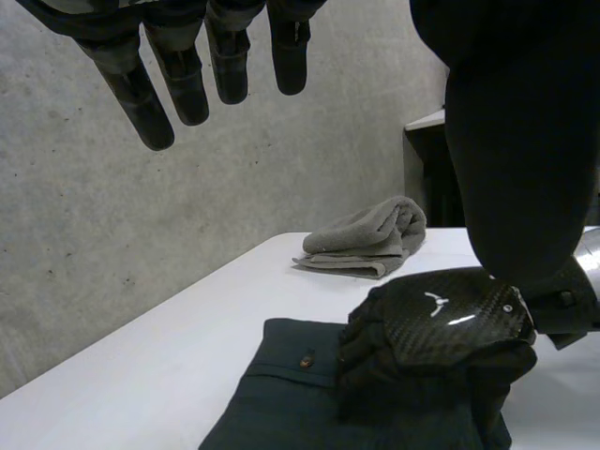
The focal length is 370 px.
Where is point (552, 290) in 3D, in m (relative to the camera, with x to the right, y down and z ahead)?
(0.174, 0.043, 0.252)

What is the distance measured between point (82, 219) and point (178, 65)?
25.54 inches

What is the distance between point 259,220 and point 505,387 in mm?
802

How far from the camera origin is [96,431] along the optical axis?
1.402ft

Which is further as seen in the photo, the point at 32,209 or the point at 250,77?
the point at 250,77

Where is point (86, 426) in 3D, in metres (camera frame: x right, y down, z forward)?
(-0.259, 0.240, 0.441)

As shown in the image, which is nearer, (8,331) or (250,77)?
(8,331)

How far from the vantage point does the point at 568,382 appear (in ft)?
1.084

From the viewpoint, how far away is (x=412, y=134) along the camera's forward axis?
1.807 m

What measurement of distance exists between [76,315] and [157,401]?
1.003 feet

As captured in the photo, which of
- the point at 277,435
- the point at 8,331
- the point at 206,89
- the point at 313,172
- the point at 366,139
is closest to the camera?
the point at 277,435

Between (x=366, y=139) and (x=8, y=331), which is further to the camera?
(x=366, y=139)

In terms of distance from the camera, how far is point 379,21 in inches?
61.40

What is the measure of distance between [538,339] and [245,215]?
717 mm

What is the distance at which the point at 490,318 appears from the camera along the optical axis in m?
0.247

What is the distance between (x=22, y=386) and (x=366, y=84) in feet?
4.595

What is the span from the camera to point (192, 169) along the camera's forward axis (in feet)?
2.762

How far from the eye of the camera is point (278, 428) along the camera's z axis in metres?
0.339

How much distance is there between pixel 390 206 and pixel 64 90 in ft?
2.012

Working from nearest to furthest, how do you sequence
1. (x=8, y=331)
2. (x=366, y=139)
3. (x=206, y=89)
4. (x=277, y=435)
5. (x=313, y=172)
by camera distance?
(x=277, y=435) → (x=8, y=331) → (x=206, y=89) → (x=313, y=172) → (x=366, y=139)

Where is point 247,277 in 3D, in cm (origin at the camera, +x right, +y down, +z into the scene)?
(-11.3, 10.4, 78.4)

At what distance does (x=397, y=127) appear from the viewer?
1.686 meters

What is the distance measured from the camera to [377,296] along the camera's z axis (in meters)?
0.304
